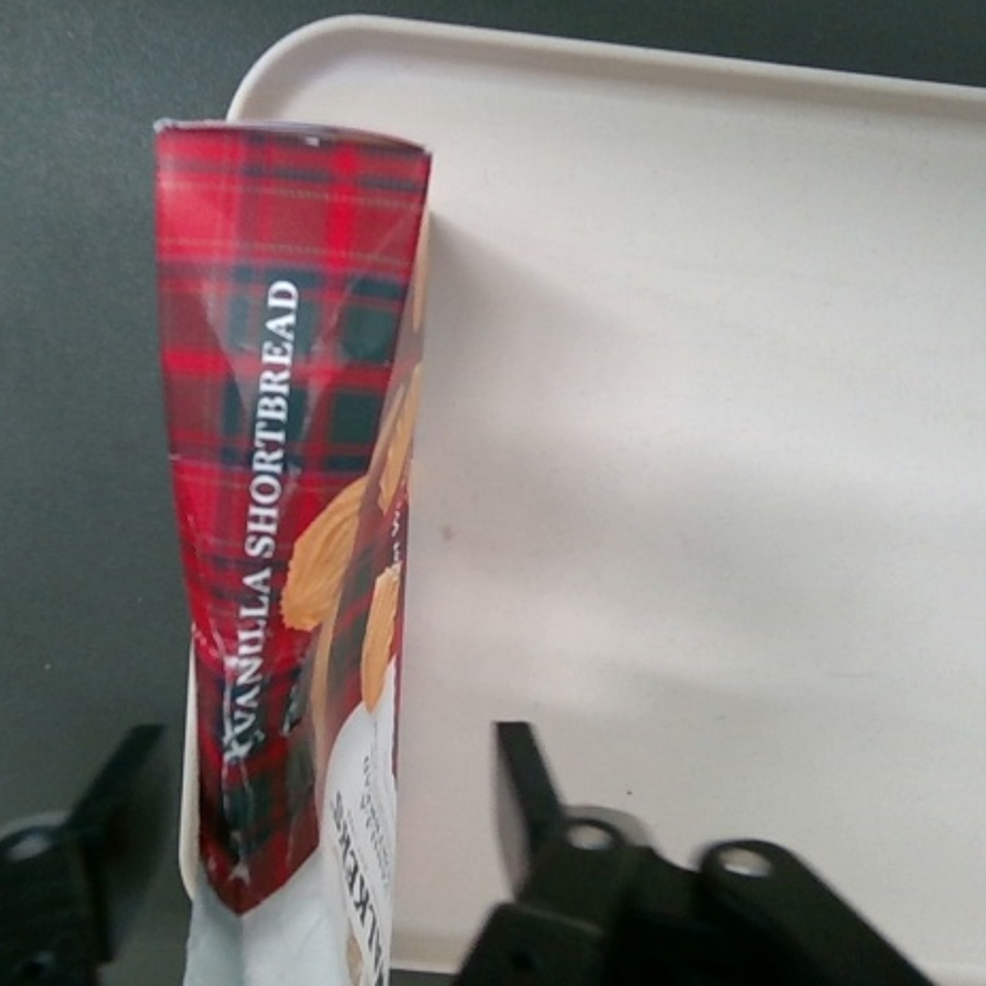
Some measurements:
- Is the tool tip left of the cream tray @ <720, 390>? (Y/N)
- Y
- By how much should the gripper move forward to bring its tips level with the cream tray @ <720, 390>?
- about 7.5 cm
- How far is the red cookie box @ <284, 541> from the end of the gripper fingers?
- about 6.0 cm
